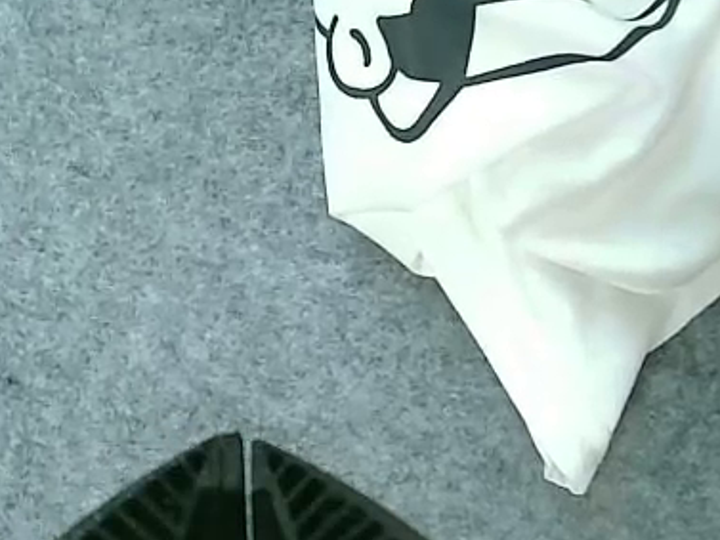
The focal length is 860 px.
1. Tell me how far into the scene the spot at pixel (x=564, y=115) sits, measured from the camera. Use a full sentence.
In camera coordinates, the spot at pixel (x=564, y=115) has a depth of 0.216 m.
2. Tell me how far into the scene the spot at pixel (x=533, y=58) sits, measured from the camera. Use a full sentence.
In camera coordinates, the spot at pixel (x=533, y=58) has a depth of 0.214 m.
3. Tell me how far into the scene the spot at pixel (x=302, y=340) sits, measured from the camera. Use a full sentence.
In camera coordinates, the spot at pixel (x=302, y=340) has a depth of 0.284 m.
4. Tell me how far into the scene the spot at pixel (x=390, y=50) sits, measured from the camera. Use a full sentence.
In camera coordinates, the spot at pixel (x=390, y=50) has a depth of 0.228 m.
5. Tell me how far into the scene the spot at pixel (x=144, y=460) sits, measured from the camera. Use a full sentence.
In camera coordinates, the spot at pixel (x=144, y=460) has a depth of 0.298 m.
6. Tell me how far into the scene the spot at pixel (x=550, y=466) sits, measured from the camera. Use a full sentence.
In camera coordinates, the spot at pixel (x=550, y=466) has a depth of 0.248 m.
